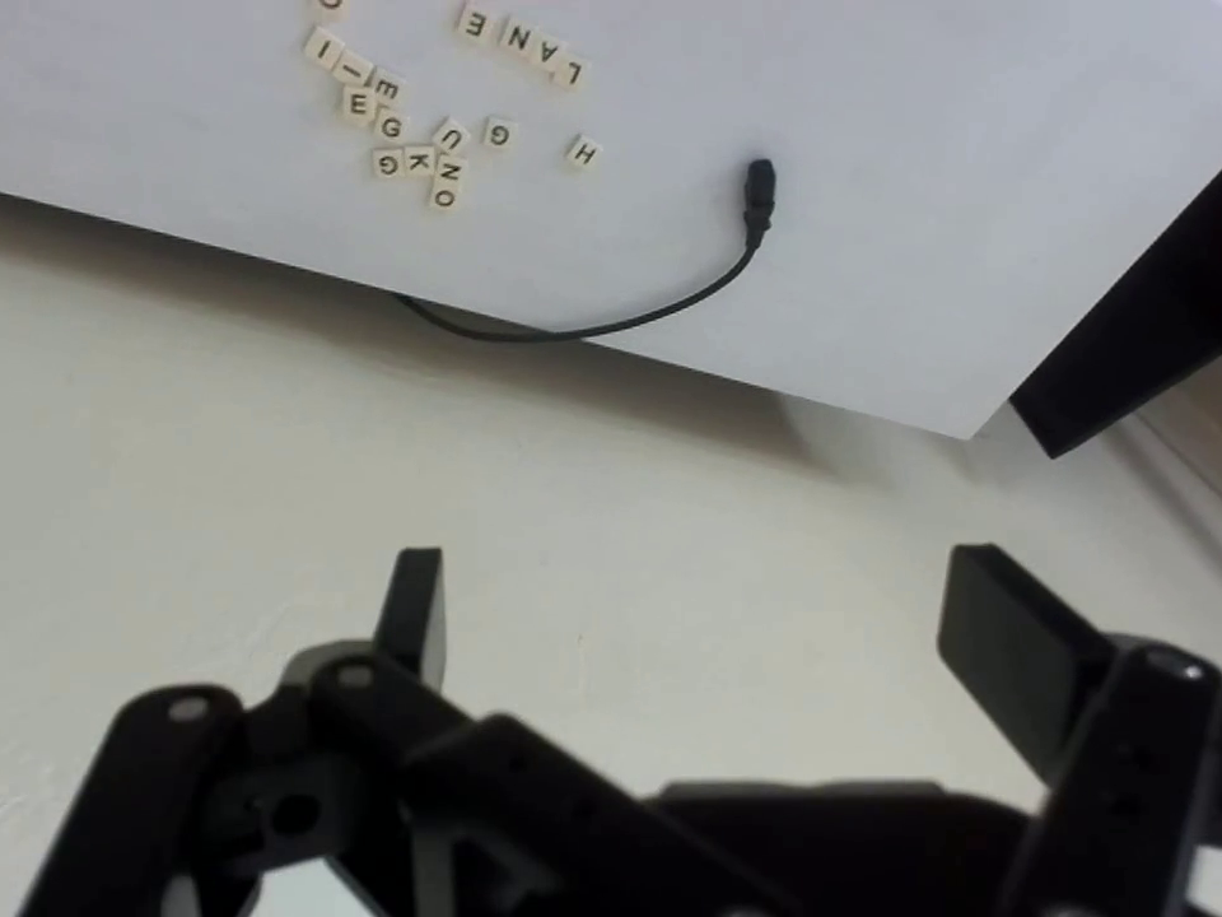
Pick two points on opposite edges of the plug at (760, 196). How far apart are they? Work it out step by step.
Physical size ≈ 5.8 cm
Opposite edges: (760, 159), (760, 243)
Size in the image = 243 - 159 = 84 px
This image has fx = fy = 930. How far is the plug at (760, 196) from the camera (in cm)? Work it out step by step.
Depth = focal length × physical size / size in the image = 930 × 5.8 / 84 = 64.2 cm
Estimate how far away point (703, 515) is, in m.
0.731
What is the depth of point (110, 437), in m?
0.541
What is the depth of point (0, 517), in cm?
47.7
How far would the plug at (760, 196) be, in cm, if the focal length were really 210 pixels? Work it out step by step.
Depth = focal length × physical size / size in the image = 210 × 5.8 / 84 = 14.5 cm
